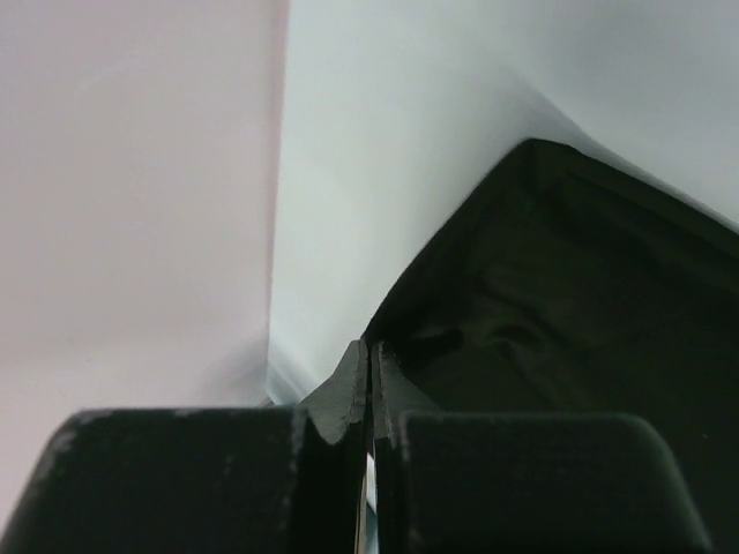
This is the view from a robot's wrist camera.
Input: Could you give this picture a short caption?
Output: Gripper over dark fabric on white
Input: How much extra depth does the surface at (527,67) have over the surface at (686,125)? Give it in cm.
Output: 3.9 cm
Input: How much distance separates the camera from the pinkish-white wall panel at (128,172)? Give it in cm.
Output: 36.1 cm
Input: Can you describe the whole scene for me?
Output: Two dark gripper fingers come in from the bottom of the view, with their tips close together at the edge of a dark, wrinkled cloth. The cloth lies against a smooth, pale surface, and a pinkish-white area fills the left side.
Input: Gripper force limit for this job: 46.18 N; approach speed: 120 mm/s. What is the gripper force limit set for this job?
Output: 46.18 N
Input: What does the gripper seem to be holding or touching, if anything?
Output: Apparently the edge of a dark cloth
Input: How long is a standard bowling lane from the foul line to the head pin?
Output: It is 60 feet, or about 18.3 metres, from the foul line to the head pin.
